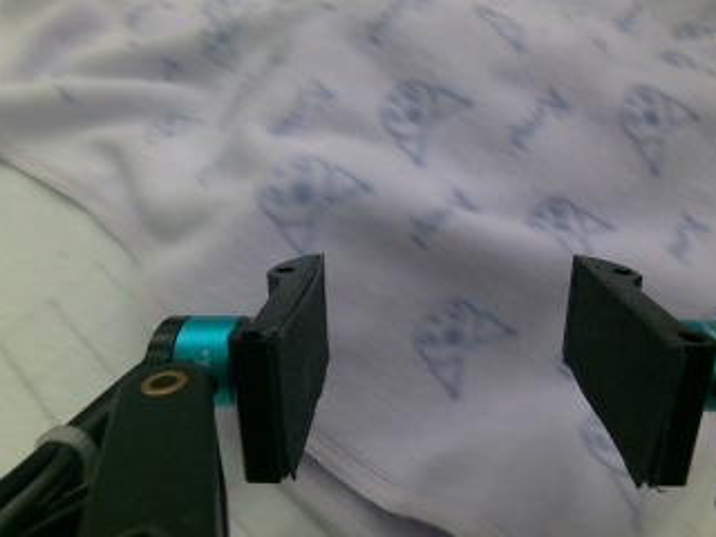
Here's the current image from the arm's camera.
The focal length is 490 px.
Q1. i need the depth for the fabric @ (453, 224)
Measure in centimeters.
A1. 16.9 cm

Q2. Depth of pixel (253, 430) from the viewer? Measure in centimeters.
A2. 7.5 cm

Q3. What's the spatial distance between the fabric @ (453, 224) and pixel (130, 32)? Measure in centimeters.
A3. 21.4 cm

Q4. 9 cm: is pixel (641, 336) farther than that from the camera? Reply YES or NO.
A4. NO

